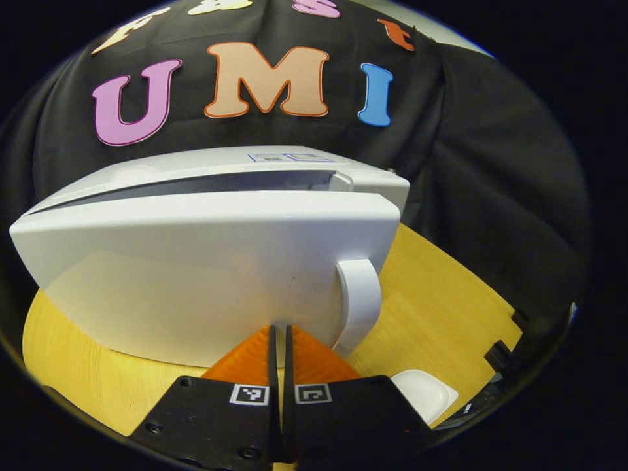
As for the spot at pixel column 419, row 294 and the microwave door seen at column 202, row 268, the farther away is the spot at pixel column 419, row 294.
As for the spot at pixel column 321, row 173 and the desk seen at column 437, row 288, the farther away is the desk seen at column 437, row 288.
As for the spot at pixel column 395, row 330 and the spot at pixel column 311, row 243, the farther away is the spot at pixel column 395, row 330.
